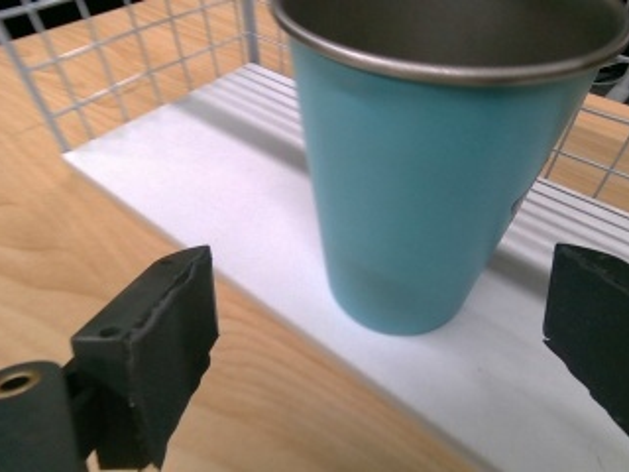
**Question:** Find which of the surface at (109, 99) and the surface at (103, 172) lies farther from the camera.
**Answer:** The surface at (109, 99).

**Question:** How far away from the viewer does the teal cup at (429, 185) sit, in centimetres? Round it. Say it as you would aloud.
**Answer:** Eleven centimetres.

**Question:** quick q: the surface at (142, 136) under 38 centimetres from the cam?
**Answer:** Yes.

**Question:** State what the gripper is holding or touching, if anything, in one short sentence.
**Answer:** The gripper doesn't appear to be holding or touching anything.

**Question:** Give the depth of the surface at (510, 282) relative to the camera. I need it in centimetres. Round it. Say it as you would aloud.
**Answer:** Nineteen centimetres.

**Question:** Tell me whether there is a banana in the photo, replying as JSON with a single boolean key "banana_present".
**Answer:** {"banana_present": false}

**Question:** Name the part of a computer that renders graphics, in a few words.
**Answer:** The graphics processing unit (GPU)

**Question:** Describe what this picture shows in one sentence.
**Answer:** A teal metal cup stands on a white surface beside a wire rack on a wooden tabletop, with two black gripper fingers in the foreground.

